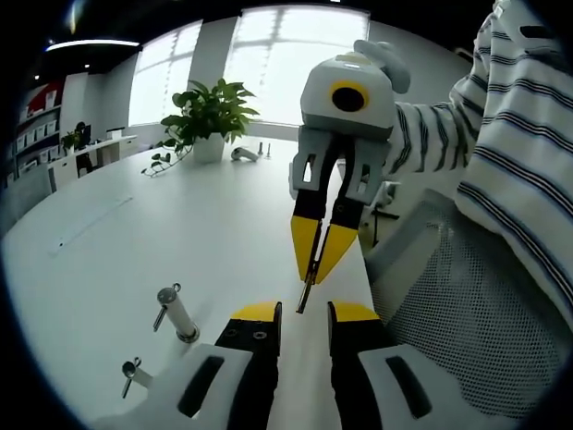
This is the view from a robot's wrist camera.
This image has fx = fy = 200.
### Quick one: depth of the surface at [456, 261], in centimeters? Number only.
16.5

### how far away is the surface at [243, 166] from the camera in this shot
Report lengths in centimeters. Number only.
74.3

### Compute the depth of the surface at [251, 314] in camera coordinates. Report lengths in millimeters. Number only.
91

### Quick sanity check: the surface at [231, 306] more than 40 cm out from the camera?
No.

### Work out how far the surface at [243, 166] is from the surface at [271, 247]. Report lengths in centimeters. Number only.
51.4

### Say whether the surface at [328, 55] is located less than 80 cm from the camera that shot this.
No.

